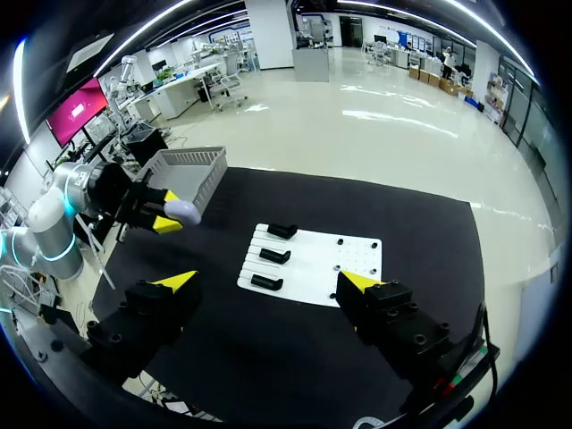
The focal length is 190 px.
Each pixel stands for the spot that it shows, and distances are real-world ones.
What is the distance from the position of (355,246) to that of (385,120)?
8.030ft

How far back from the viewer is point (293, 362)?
26.7cm

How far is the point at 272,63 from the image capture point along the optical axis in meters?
3.929

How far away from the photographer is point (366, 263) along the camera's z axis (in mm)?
355

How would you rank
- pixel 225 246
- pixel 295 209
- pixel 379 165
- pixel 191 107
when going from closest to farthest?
pixel 225 246 < pixel 295 209 < pixel 379 165 < pixel 191 107

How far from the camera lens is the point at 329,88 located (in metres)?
2.862

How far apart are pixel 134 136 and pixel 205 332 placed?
250.5 centimetres

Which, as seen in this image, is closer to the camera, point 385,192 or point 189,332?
point 189,332

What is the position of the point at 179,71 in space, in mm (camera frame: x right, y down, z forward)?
(-2427, -3479, 3359)

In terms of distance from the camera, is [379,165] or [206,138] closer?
[379,165]

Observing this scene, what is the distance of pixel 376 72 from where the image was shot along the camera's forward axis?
3435 millimetres

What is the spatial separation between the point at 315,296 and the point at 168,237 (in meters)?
0.418

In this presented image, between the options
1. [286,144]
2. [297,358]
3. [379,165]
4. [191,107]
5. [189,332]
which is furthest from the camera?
[191,107]

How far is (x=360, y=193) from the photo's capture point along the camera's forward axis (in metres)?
0.471

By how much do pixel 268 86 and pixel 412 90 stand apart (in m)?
3.193

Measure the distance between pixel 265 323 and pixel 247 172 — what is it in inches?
17.09

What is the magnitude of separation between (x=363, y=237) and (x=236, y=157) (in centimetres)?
178.2

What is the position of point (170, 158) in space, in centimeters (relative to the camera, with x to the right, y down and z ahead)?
(-42.4, -20.3, 66.1)

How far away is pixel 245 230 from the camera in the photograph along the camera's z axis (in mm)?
457

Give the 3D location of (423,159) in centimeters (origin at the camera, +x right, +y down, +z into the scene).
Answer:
(157.6, -52.7, 151.5)

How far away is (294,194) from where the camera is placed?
49.9cm

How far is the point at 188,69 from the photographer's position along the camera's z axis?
11.487ft

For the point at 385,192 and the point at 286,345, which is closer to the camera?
the point at 286,345
